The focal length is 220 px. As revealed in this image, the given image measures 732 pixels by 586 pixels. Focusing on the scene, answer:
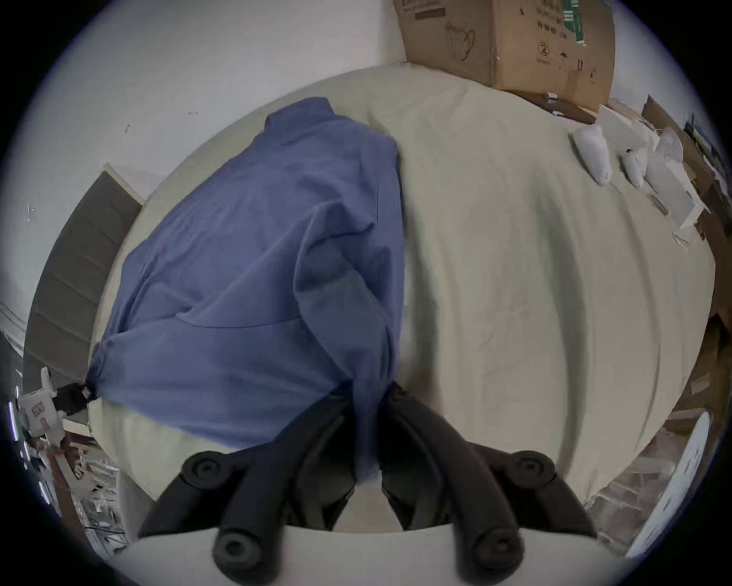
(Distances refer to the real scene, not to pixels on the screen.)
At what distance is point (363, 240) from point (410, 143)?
0.14 metres

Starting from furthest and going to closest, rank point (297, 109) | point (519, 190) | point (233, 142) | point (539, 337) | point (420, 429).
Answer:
point (233, 142) → point (297, 109) → point (519, 190) → point (539, 337) → point (420, 429)

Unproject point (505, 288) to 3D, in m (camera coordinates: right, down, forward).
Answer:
(0.087, -0.003, 0.117)

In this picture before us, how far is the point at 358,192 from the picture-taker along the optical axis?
168mm

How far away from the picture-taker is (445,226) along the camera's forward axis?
14.4cm

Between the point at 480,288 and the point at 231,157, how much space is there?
0.50 m

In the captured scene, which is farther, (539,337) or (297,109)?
(297,109)

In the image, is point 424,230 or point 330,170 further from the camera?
point 330,170

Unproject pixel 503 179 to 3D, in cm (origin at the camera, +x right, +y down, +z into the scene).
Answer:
(12.4, -10.2, 15.1)

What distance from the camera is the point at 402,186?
0.17m

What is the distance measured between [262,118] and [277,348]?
2.212 feet

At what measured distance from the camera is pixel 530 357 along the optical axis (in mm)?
98

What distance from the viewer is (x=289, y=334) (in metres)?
0.14

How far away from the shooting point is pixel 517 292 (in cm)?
11.4

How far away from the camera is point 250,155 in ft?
0.87

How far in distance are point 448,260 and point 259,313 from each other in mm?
139

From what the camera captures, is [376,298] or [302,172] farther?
[302,172]

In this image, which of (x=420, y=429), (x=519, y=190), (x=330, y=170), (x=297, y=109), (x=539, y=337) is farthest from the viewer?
(x=297, y=109)

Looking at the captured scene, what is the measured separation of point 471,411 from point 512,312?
0.204 feet

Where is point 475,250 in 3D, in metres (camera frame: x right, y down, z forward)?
(0.073, -0.029, 0.131)

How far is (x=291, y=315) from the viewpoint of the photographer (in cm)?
14.9

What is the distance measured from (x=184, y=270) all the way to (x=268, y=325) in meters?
0.18

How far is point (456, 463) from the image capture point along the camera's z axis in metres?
0.05
